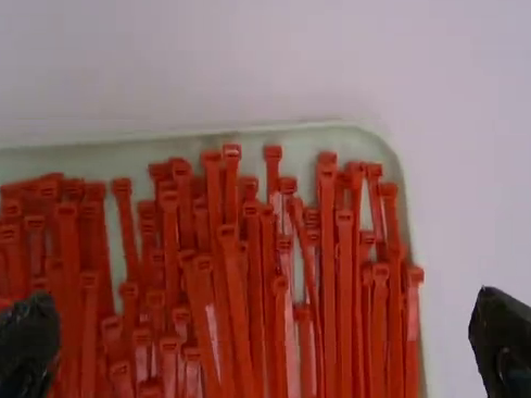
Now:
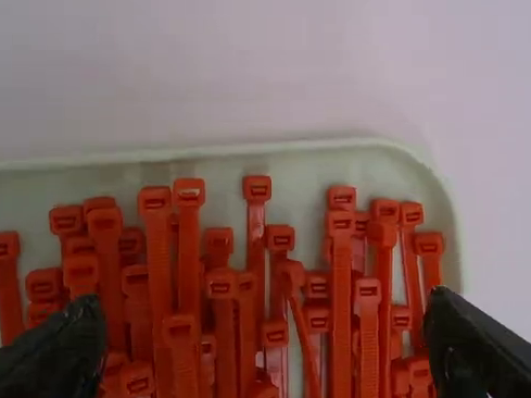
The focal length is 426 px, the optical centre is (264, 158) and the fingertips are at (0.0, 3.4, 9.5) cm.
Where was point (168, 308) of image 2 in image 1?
[220, 222]
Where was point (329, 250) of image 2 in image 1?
[319, 192]
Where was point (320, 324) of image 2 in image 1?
[314, 239]
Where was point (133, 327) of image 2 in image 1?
[199, 234]
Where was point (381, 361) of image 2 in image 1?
[353, 263]
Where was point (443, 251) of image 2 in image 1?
[397, 196]
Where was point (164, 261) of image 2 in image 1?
[217, 194]
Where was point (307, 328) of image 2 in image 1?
[306, 241]
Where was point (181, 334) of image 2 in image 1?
[228, 235]
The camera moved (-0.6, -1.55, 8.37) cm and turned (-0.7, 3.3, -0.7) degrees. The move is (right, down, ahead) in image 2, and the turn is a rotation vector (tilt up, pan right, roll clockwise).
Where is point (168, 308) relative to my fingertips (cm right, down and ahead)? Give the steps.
In image 1: (220, 222)
Lens distortion: small
Corrected for the turn = (220, 222) rotated by (0.7, -3.3, 0.7) degrees = (194, 216)
Disparity in y = 216 - 308 = -92 px
Pixels from centre = 216 - 158 = 58 px
Depth = (focal length * move down - pixels from centre * move ahead) / disparity = (426 * (-1.55) - 58 * 8.37) / (-92) = (-660.3 - 485.46) / (-92) = -1145.76 / (-92) = 12.5 cm
Right of the camera = (x - centre x) * depth / focal length = (168 - 264) * 12.5 / 426 = -2.8 cm
Down from the camera = (y - centre y) * depth / focal length = (308 - 158) * 12.5 / 426 = 4.4 cm
Offset = (right, down, depth) - fingertips = (-2.8, 4.4, 12.5) - (0.0, 3.4, 9.5) = (-2.8, 1.0, 3.0) cm
Would the fingertips close on that exact spot? no
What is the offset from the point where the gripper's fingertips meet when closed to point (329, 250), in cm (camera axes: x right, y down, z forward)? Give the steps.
In image 1: (319, 192)
Lens distortion: small
Corrected for the turn = (319, 192) rotated by (0.7, -3.3, 0.7) degrees = (294, 187)
Disparity in y = 187 - 250 = -63 px
Pixels from centre = 187 - 158 = 29 px
Depth = (focal length * move down - pixels from centre * move ahead) / disparity = (426 * (-1.55) - 29 * 8.37) / (-63) = (-660.3 - 242.73) / (-63) = -903.03 / (-63) = 14.3 cm
Right of the camera = (x - centre x) * depth / focal length = (329 - 264) * 14.3 / 426 = 2.2 cm
Down from the camera = (y - centre y) * depth / focal length = (250 - 158) * 14.3 / 426 = 3.1 cm
Offset = (right, down, depth) - fingertips = (2.2, 3.1, 14.3) - (0.0, 3.4, 9.5) = (2.2, -0.3, 4.8) cm
Would the fingertips close on that exact spot? no
